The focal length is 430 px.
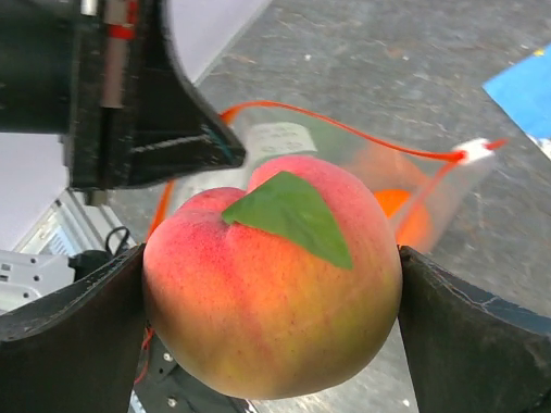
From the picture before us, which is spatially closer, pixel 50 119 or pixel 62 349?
pixel 62 349

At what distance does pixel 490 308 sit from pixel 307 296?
4.0cm

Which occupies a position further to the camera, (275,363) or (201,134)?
(201,134)

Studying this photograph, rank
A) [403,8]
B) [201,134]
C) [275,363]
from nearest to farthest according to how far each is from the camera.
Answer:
[275,363] < [201,134] < [403,8]

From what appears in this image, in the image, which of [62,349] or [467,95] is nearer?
[62,349]

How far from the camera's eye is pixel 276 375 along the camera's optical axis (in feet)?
0.35

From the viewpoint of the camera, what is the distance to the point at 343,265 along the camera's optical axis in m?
0.10

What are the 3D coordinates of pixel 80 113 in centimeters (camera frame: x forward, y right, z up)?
(16.2, -7.5, 3.6)

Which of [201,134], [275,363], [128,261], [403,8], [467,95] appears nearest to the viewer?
[275,363]

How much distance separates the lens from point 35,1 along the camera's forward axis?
6.37 inches

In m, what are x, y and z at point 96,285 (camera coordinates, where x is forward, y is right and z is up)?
(0.106, -0.045, -0.020)

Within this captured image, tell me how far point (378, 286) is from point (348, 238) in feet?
0.05

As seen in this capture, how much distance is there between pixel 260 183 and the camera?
12.5 cm

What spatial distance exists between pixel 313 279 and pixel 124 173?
0.13 metres

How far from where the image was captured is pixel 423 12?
55.5 cm

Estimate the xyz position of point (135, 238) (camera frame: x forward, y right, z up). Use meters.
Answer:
(0.640, -0.211, -0.048)

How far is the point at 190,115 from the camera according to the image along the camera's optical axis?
215 mm

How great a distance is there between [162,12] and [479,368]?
0.16m

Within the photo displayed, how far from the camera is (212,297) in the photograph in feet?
0.35

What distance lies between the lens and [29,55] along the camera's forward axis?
15.5cm

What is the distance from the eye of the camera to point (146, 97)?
194 millimetres

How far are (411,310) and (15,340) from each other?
10.2cm

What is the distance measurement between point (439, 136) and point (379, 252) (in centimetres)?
41.3
